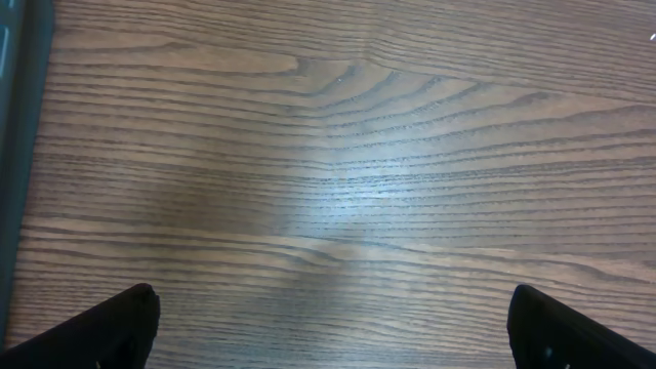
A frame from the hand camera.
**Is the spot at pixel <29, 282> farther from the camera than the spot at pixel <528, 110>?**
No

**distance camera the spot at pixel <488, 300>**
235 millimetres

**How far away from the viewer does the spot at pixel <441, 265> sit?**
233 millimetres

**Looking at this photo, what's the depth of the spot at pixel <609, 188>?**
250 millimetres

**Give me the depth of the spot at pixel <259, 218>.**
222 millimetres

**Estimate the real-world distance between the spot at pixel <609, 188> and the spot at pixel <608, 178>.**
7 millimetres

